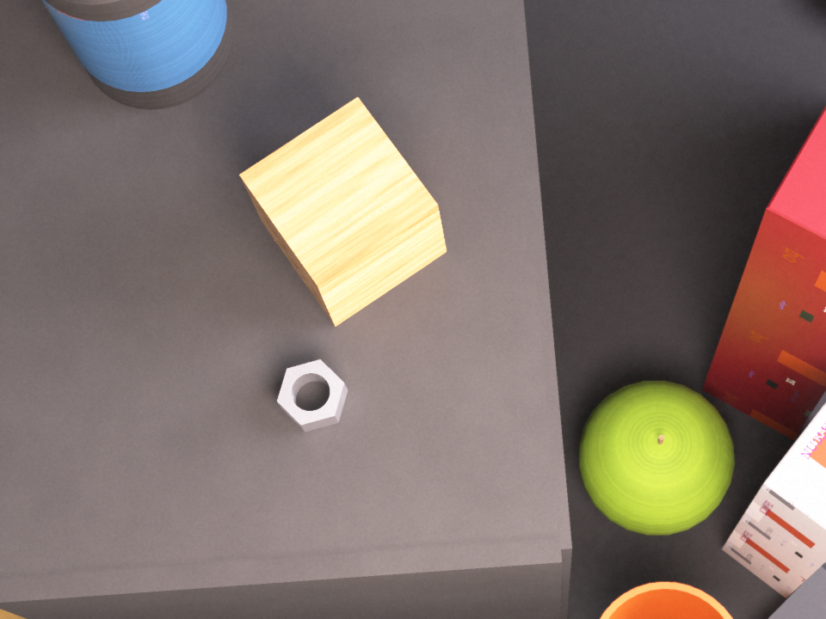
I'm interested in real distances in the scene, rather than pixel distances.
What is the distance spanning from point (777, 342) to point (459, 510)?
25.5 cm

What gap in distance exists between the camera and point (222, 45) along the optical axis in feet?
1.86

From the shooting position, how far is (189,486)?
0.54 metres

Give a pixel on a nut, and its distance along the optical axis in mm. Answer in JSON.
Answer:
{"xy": [305, 376], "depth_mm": 535}

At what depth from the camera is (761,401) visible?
0.82 metres

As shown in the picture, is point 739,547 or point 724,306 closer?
point 739,547

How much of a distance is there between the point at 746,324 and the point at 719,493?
0.10 meters

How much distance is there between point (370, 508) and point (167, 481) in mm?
66

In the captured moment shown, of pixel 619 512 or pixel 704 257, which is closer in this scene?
pixel 619 512

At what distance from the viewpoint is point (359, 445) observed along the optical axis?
535 millimetres

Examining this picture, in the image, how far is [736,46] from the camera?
91.8cm

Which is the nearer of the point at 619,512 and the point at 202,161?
the point at 202,161

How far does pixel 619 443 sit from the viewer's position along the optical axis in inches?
31.18

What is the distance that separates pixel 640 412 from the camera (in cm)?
79.5

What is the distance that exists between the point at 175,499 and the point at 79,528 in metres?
0.03

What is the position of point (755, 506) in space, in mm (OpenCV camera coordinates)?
(147, 85, 715)

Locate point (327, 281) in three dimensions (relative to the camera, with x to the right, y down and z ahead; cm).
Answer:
(-2.6, -0.8, 50.7)

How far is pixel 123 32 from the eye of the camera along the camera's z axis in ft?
1.70
